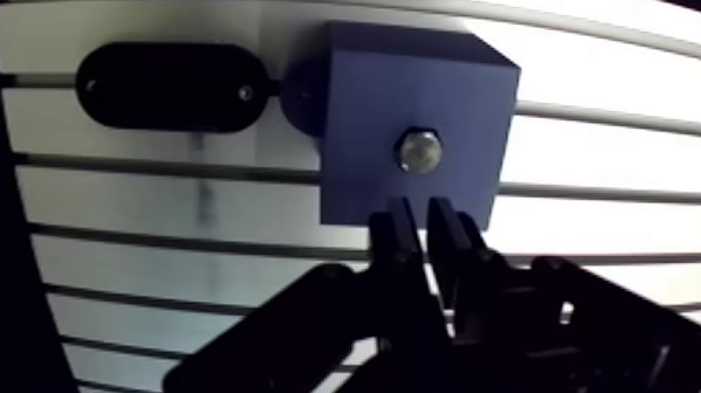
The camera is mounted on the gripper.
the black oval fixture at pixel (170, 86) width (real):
4.3 centimeters
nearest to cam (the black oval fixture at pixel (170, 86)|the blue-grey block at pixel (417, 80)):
The blue-grey block
